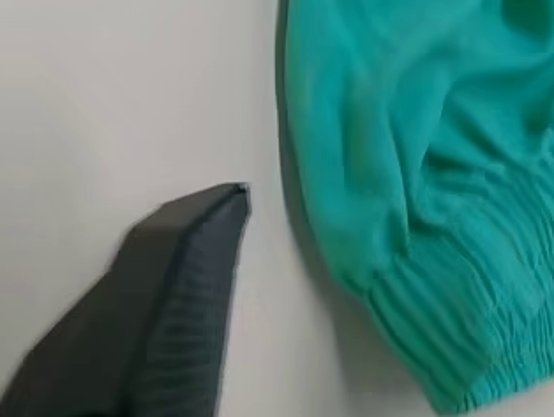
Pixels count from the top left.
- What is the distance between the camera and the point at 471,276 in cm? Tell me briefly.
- Roughly 13.0 cm from the viewpoint.
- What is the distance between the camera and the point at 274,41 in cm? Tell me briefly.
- Roughly 12.3 cm from the viewpoint.
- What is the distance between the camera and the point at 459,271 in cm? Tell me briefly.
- Roughly 12.9 cm from the viewpoint.
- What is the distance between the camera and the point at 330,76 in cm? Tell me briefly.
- Roughly 12.2 cm from the viewpoint.
